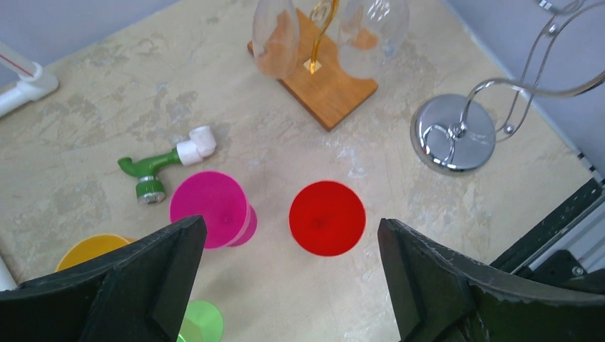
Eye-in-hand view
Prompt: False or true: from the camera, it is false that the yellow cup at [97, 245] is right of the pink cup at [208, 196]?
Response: true

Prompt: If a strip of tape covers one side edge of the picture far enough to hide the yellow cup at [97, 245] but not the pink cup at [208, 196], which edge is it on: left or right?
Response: left

